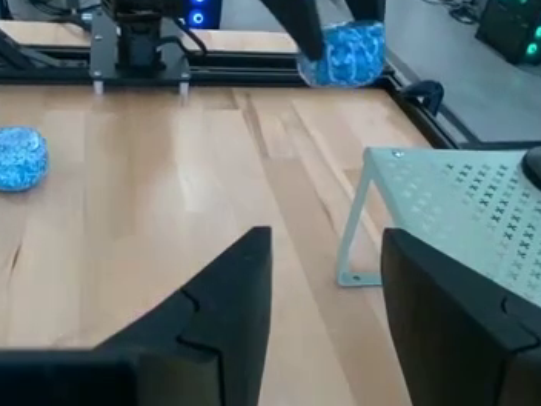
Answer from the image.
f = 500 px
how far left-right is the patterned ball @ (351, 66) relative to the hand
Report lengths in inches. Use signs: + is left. -1.3
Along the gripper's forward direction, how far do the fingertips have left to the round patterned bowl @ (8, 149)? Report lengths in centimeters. 33.1
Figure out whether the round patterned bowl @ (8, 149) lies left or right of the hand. left
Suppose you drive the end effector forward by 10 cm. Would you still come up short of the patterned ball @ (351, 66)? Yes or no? yes
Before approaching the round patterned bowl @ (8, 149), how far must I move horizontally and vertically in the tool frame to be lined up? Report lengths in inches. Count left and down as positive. 10.4, 3.6
